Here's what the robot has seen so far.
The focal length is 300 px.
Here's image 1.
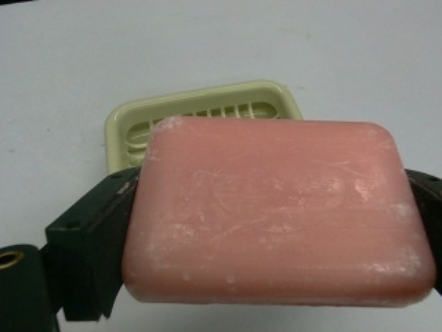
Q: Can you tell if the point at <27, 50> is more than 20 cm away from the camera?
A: yes
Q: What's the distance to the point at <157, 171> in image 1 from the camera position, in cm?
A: 8.1 cm
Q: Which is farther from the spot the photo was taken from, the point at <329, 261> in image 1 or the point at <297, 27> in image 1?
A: the point at <297, 27> in image 1
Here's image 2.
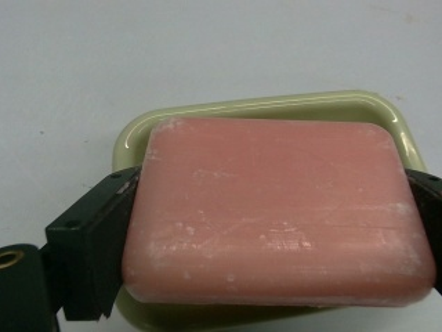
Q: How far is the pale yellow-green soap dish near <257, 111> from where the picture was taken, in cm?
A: 12.7 cm
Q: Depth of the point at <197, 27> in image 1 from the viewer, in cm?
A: 28.3 cm
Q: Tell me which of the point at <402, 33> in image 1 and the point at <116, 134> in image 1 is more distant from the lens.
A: the point at <402, 33> in image 1
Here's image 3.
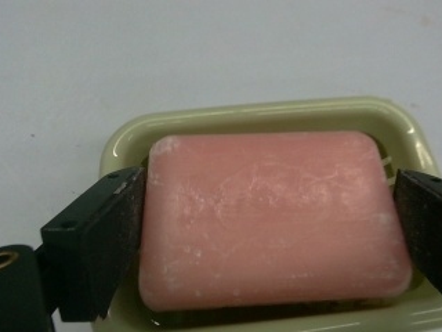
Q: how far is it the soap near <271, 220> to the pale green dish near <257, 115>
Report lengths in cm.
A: 4.7 cm
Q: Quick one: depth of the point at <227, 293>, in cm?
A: 8.1 cm
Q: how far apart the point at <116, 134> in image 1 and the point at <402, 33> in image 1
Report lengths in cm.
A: 28.3 cm
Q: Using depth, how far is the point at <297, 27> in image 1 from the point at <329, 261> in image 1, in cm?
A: 27.3 cm
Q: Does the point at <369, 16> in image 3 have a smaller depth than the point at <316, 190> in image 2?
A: no
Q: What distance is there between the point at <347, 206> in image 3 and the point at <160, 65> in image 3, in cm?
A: 12.9 cm
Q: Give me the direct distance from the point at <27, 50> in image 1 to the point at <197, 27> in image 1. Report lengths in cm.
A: 14.8 cm
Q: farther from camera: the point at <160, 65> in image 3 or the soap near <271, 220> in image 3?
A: the point at <160, 65> in image 3
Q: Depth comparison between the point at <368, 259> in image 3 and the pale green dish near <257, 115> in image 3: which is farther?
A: the pale green dish near <257, 115> in image 3
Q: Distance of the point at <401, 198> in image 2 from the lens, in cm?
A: 7.5 cm
